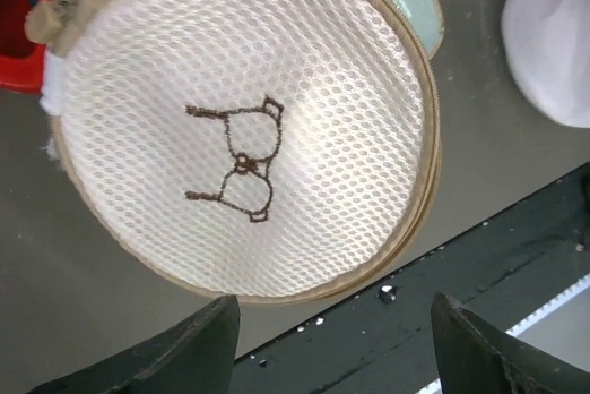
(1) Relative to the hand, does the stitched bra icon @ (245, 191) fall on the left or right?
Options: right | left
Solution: left
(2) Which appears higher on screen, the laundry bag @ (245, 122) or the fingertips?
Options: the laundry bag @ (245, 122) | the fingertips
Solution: the laundry bag @ (245, 122)
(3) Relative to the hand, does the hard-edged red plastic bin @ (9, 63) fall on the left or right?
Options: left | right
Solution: left
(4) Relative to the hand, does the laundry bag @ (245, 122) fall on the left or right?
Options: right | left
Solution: left
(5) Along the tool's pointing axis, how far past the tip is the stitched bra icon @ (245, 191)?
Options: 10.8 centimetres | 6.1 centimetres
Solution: 6.1 centimetres
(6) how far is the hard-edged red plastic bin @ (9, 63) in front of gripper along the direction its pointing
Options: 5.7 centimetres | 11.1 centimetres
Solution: 11.1 centimetres
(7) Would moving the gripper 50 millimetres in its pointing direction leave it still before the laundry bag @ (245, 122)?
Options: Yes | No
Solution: Yes
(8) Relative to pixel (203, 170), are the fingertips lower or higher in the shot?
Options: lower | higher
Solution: lower
